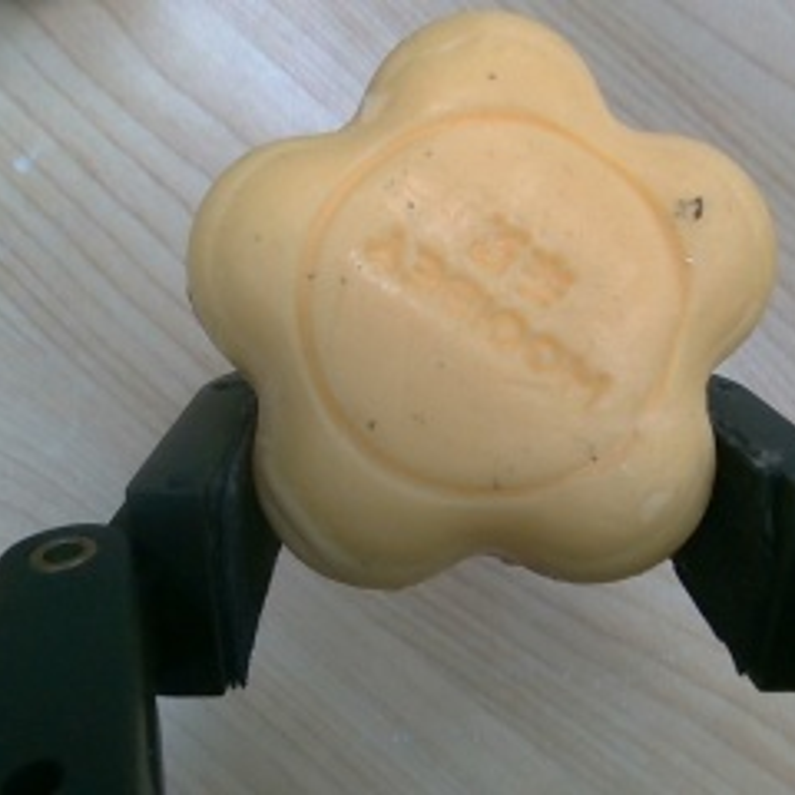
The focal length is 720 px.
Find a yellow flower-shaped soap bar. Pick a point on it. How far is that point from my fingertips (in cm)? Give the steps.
Where the fingertips would meet: at (483, 439), depth ≈ 11.2 cm
Yellow flower-shaped soap bar: at (481, 263), depth ≈ 6.4 cm
Ahead = object depth − fingertip depth = 6.4 − 11.2 = -4.8 cm
Right of the fingertips ≈ -0.4 cm
Down from the fingertips ≈ -1.8 cm
Total distance = √(ahead² + right² + down²) = √((-4.8)² + (-0.4)² + (-1.8)²) = 5.1 cm
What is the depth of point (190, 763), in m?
0.173
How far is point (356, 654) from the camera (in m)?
0.175
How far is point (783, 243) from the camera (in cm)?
17.6
